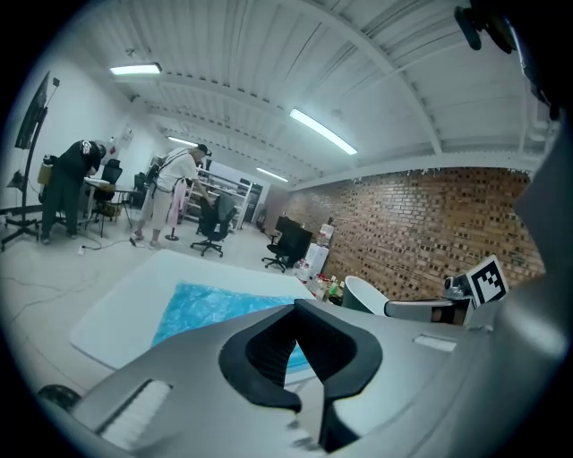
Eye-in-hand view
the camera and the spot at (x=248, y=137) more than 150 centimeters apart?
Yes
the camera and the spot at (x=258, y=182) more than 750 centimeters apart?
No
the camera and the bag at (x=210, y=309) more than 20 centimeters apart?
Yes
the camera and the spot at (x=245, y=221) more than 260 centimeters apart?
Yes
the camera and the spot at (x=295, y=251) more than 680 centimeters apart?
No
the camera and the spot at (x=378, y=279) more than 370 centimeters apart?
No
